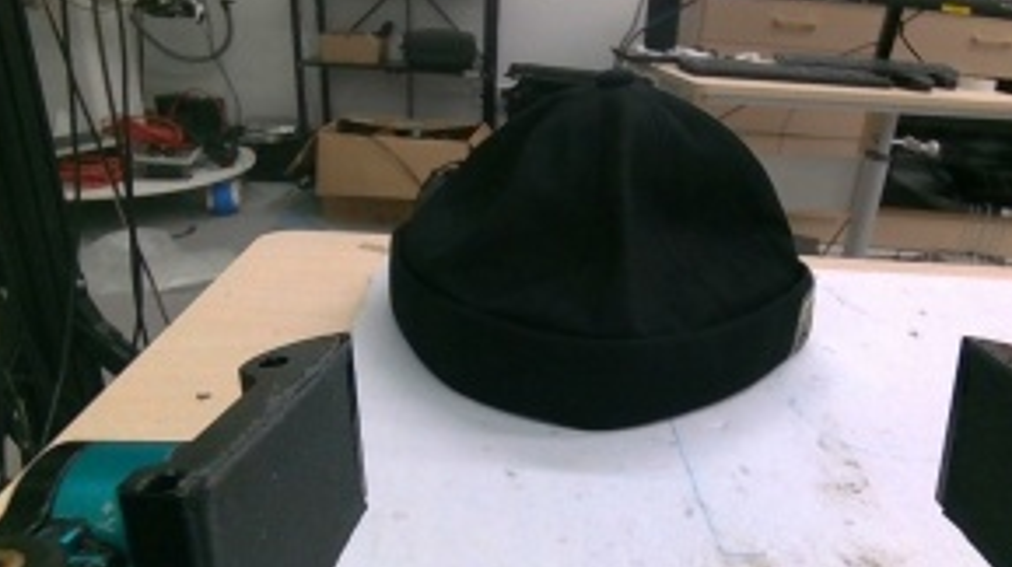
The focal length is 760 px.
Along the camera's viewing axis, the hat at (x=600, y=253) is 28.4 cm out.
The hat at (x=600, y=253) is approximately 17.7 cm in width.
